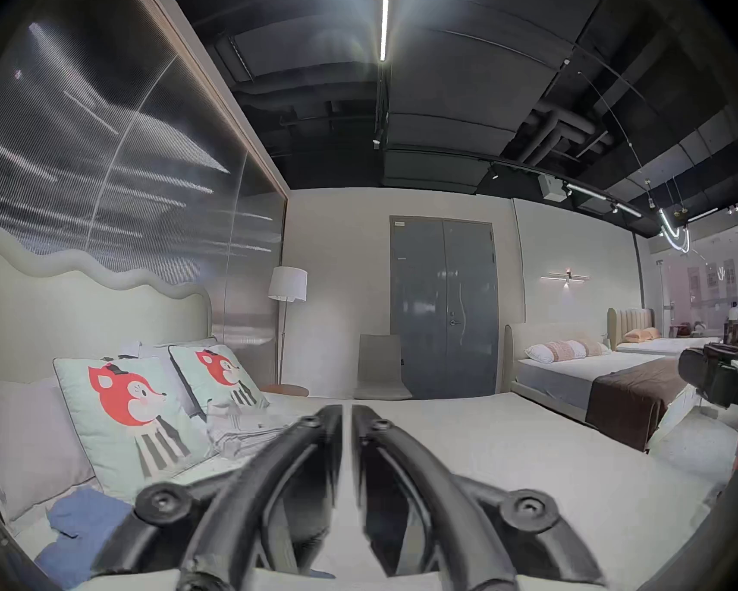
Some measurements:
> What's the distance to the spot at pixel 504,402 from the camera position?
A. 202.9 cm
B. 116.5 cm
B
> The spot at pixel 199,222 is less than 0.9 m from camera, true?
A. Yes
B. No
B
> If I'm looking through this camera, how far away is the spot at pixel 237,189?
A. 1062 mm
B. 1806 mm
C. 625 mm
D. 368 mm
B
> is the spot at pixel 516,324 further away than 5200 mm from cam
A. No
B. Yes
A
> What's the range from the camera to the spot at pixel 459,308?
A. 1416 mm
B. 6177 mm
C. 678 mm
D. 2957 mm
D
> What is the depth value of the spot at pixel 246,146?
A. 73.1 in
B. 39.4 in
A
